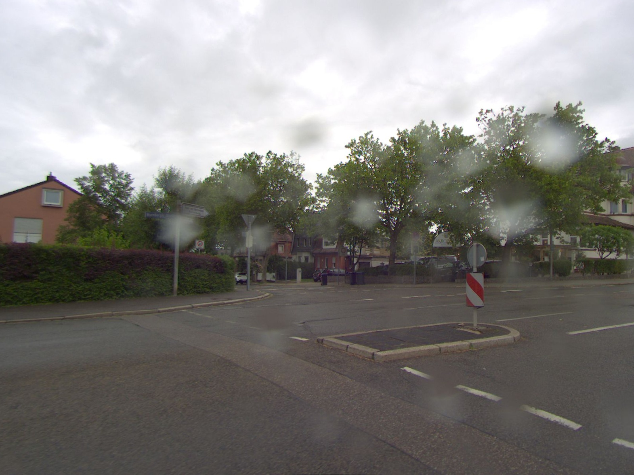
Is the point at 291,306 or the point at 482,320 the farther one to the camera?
the point at 291,306

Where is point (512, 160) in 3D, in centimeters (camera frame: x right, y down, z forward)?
(1196, -454, 2334)

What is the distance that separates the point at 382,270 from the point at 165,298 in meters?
22.5

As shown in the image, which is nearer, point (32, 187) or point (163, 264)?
point (163, 264)

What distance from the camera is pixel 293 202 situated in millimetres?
47793

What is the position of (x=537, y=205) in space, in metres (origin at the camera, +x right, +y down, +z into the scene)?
(13.29, -1.88, 22.83)

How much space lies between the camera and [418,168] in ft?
95.5

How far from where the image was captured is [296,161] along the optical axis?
5059 cm

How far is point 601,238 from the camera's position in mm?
29623

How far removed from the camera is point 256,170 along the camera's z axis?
45282mm

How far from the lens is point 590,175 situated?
79.1 ft

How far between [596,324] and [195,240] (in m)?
26.1

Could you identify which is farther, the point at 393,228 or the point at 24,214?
the point at 24,214

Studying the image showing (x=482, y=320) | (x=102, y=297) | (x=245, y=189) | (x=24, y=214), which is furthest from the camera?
(x=245, y=189)

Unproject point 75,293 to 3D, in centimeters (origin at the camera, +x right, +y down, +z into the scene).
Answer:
(-769, 173, 1287)

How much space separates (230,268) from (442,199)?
557 inches

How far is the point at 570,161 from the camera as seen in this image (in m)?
22.7

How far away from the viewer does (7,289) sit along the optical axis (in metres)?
11.9

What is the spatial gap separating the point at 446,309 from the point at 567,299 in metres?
9.14

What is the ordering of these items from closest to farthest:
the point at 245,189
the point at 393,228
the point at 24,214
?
the point at 393,228
the point at 24,214
the point at 245,189

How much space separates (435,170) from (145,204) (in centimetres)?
2070

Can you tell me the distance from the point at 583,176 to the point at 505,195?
4.71m

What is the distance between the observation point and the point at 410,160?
98.3 ft
